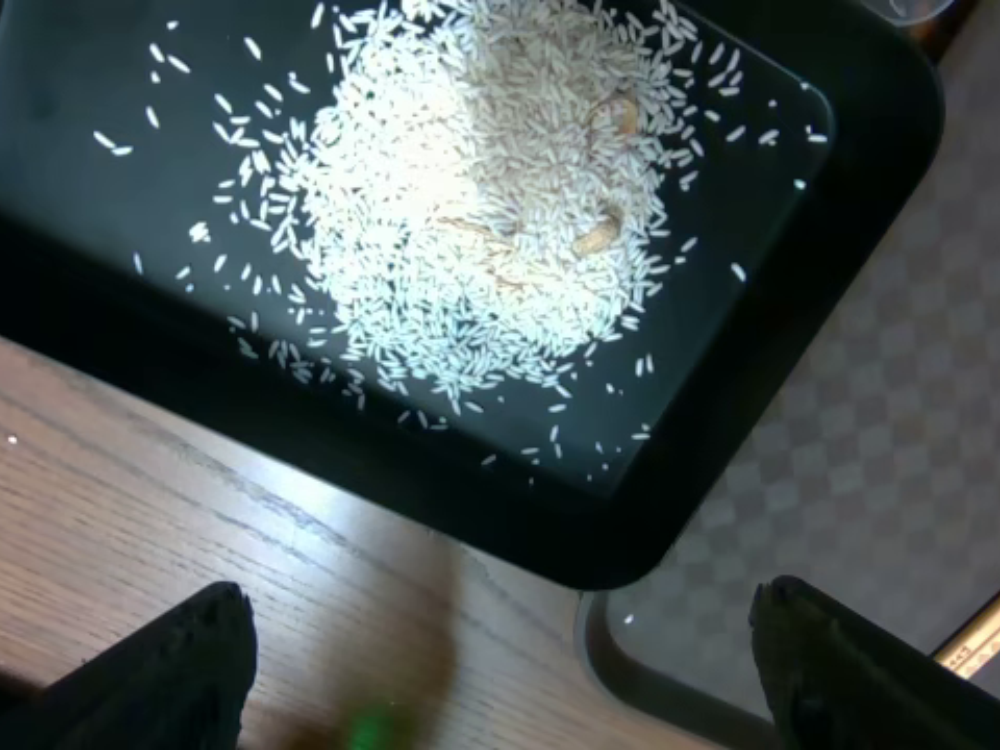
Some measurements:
[request] Does the black tray at (x=57, y=294) lie closer than 9 cm to the tips of the claw?
[reply] nope
